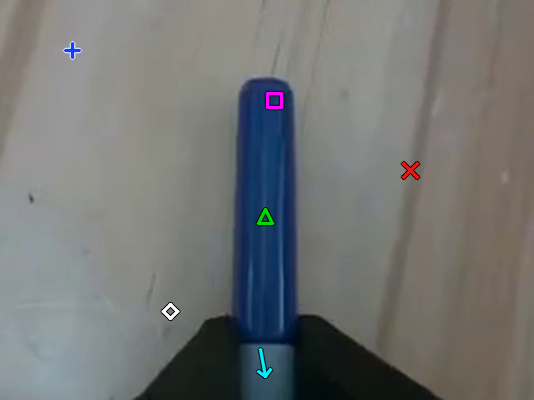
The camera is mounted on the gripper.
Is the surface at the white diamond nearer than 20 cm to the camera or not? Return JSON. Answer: {"value": true}
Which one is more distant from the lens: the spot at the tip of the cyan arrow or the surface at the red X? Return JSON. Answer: {"value": "surface at the red X"}
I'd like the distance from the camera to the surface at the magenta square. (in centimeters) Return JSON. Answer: {"value_cm": 11}
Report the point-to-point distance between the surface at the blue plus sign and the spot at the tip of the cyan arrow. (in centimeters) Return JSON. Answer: {"value_cm": 7}
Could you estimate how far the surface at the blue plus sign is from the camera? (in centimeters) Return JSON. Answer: {"value_cm": 11}
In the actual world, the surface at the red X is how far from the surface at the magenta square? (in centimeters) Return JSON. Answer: {"value_cm": 3}
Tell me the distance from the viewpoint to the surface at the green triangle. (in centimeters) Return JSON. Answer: {"value_cm": 10}
